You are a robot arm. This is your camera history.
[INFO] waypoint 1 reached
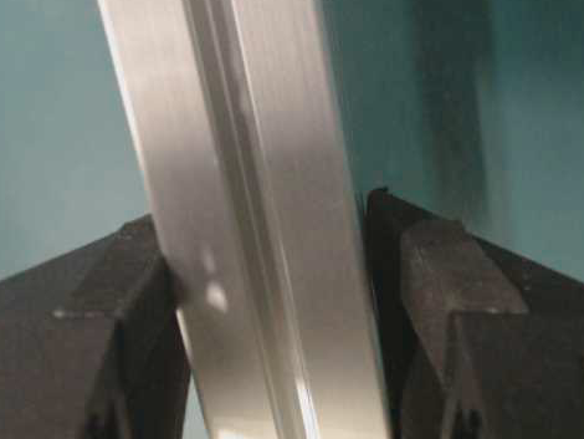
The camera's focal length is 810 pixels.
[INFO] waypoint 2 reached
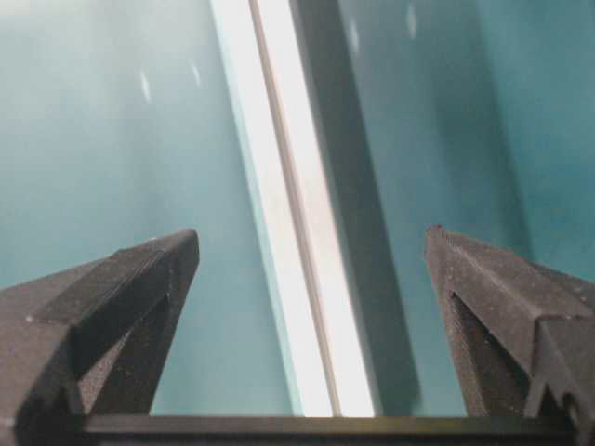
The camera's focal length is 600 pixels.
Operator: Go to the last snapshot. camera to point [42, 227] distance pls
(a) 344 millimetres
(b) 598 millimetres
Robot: (a) 344 millimetres
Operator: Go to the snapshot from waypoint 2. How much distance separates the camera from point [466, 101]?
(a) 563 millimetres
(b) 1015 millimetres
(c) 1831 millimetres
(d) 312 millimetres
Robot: (d) 312 millimetres
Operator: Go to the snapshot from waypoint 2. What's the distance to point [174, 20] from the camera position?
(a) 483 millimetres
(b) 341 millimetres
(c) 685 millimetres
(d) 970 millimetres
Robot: (b) 341 millimetres
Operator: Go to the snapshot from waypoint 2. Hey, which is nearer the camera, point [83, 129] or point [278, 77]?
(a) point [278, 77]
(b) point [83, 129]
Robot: (a) point [278, 77]
